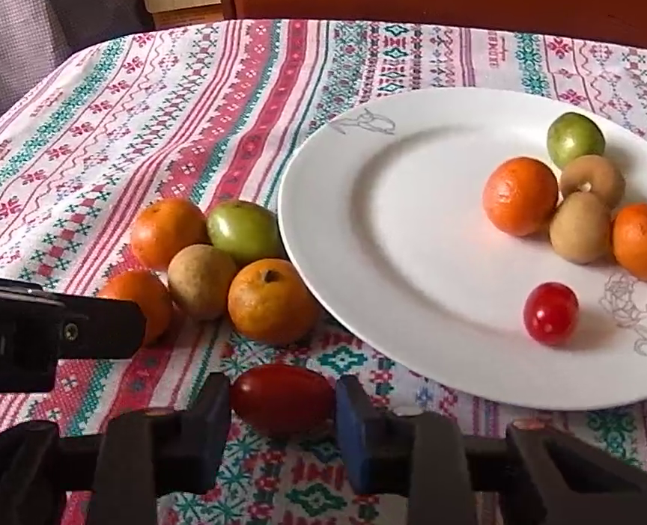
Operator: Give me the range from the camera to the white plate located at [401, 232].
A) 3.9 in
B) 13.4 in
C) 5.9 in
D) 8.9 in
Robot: D
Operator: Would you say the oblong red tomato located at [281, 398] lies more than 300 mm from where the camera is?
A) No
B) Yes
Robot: A
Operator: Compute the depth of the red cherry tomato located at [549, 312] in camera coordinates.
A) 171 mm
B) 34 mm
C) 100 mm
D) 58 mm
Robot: A
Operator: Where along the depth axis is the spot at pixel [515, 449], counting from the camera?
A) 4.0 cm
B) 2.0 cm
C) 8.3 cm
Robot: C
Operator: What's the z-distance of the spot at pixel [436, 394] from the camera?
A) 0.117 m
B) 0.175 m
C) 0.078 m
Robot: B
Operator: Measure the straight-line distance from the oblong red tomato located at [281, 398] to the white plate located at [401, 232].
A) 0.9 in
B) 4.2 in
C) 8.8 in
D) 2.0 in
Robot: B
